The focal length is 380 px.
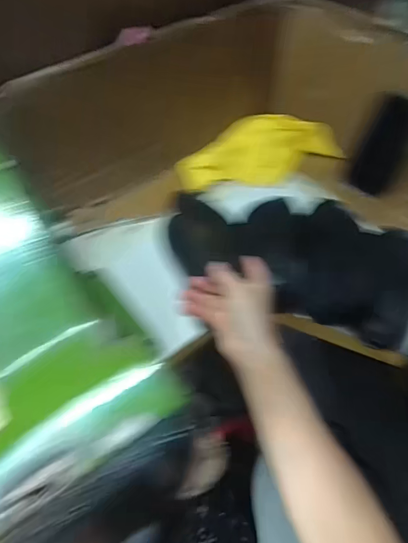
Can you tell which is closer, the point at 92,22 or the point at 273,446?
the point at 273,446

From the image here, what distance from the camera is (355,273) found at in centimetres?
49.2

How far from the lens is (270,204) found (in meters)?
0.66

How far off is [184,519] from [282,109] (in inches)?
37.03

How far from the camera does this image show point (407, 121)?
2.122ft

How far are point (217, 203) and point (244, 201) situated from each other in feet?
0.16

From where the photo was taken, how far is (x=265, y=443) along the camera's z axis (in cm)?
38.3

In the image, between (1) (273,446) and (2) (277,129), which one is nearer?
(1) (273,446)

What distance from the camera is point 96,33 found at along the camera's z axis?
1.720ft

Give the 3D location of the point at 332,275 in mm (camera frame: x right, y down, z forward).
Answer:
(171, 5, 508)

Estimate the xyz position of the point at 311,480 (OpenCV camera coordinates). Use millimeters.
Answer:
(100, 195, 354)

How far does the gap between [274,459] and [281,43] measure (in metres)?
0.70

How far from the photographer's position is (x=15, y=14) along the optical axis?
43.7 centimetres

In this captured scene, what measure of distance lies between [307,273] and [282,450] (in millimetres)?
241

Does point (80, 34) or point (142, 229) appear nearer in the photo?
point (80, 34)

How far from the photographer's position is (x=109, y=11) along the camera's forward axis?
20.45 inches

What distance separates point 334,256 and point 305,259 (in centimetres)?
3.8

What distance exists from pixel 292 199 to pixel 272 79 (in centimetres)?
28.2

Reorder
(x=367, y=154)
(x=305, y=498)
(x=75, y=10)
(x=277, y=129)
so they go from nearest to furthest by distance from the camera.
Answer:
(x=305, y=498) < (x=75, y=10) < (x=367, y=154) < (x=277, y=129)

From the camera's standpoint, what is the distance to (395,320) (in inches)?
20.66

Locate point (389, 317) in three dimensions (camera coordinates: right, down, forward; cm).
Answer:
(25.2, 6.3, 51.7)

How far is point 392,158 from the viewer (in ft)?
2.25

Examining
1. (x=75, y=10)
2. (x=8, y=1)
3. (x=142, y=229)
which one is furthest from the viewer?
(x=142, y=229)
